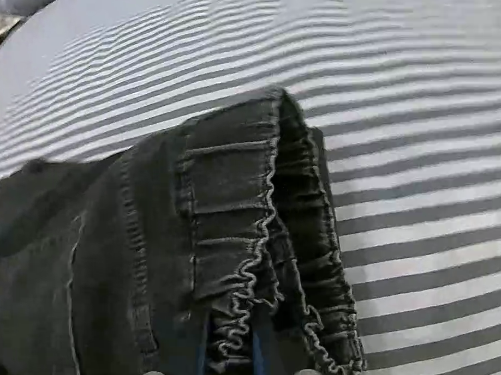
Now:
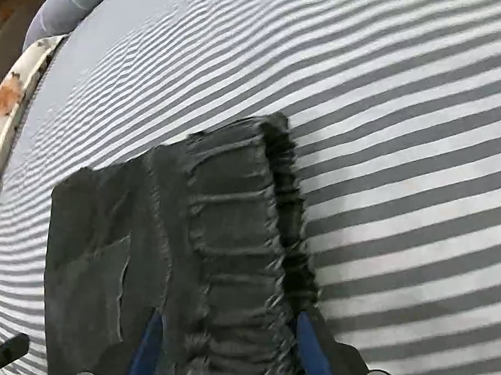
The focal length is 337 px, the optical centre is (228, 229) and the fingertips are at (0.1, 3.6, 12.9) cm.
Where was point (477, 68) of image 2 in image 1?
[491, 128]
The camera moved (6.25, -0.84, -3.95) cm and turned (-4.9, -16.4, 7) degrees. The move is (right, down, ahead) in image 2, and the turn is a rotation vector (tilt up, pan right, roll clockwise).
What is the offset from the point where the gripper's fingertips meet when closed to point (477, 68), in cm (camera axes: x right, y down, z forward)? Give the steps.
Match in image 1: (491, 128)
Lens distortion: too large to triangulate
Depth by eye ≈ 15.1 cm
Right of the camera ≈ 15.7 cm
Down from the camera ≈ -10.2 cm
From the fingertips = (right, down, depth) - fingertips = (15.7, -10.2, 15.1) - (0.1, 3.6, 12.9) = (15.6, -13.8, 2.2) cm
Would the fingertips close on that exact spot? no
